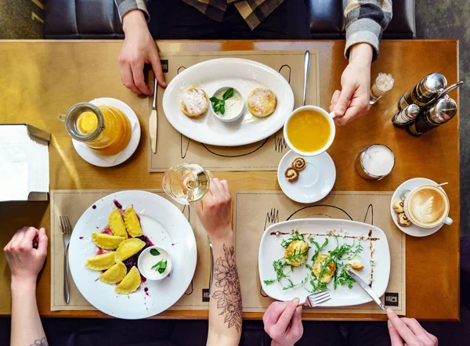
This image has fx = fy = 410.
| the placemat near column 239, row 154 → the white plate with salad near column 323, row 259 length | 12.8 in |
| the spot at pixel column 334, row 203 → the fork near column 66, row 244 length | 26.0 in |
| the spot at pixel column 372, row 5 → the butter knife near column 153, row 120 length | 23.0 in |
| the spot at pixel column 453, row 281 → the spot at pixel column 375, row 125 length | 16.5 in |
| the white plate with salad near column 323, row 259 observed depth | 38.8 in |
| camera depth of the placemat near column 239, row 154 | 39.5 in |
